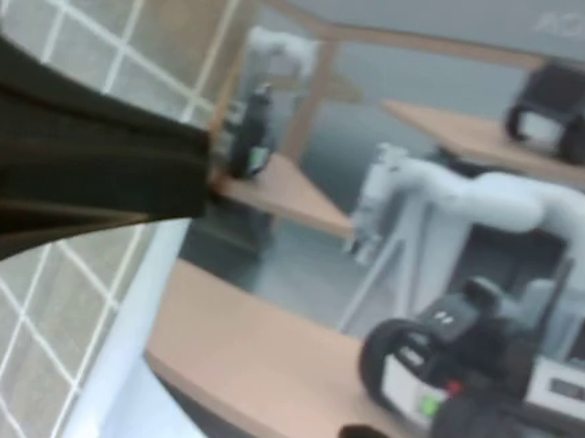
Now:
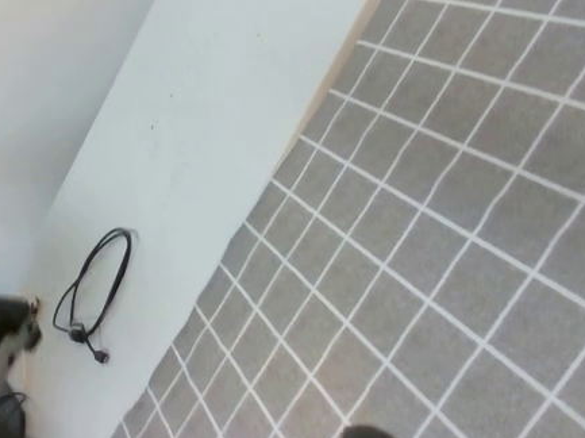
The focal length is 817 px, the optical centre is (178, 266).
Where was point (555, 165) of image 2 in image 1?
out of view
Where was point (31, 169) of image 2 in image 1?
out of view
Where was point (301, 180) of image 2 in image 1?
out of view
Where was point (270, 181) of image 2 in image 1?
out of view
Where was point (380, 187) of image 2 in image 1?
out of view
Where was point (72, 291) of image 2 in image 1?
out of view
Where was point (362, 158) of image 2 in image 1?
out of view
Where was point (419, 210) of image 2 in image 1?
out of view
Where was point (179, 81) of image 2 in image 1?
out of view
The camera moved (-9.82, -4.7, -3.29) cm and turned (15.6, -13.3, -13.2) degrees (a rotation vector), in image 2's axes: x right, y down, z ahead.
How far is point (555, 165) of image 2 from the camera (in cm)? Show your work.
Same point in image 1: out of view, so can't triangulate
Estimated depth ≈ 40.7 cm
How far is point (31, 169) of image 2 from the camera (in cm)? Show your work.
Same point in image 1: out of view, so can't triangulate
Estimated depth ≈ 122.0 cm
